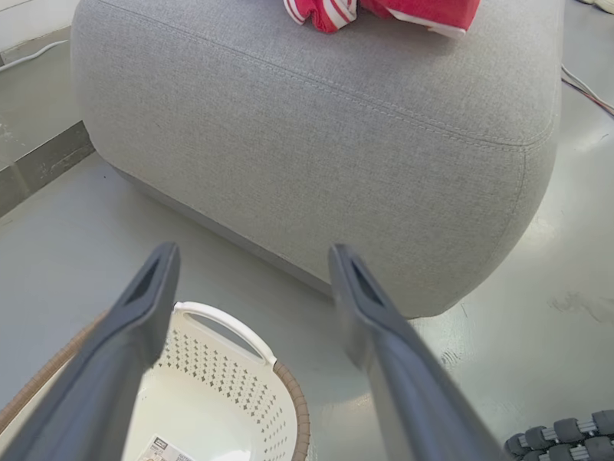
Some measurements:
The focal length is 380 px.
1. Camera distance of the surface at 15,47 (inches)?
28.6 in
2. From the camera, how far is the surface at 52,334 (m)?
0.435 m
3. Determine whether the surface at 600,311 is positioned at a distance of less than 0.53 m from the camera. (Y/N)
N
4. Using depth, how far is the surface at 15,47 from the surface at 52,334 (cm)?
69.8 cm
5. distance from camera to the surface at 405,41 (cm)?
34.8 cm
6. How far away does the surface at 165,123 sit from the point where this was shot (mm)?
392 mm
